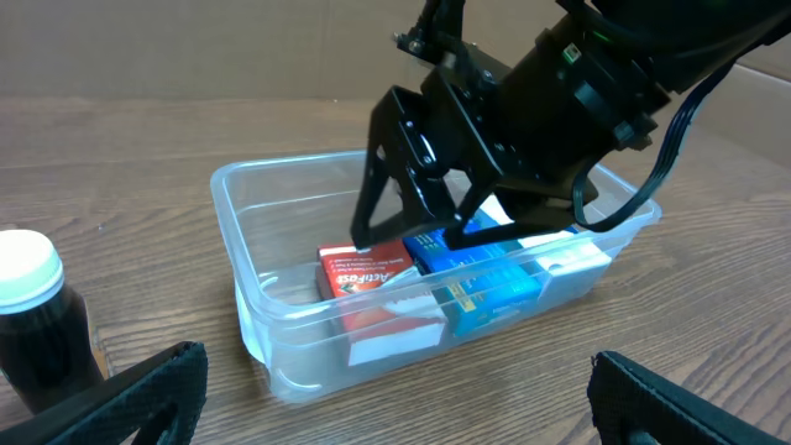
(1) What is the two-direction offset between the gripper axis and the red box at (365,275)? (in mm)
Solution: left by 23, down by 88
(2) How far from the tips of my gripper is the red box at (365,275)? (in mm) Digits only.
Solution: 195
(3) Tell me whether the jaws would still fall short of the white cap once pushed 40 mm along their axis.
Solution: Yes.
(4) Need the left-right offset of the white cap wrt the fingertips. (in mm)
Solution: left by 141
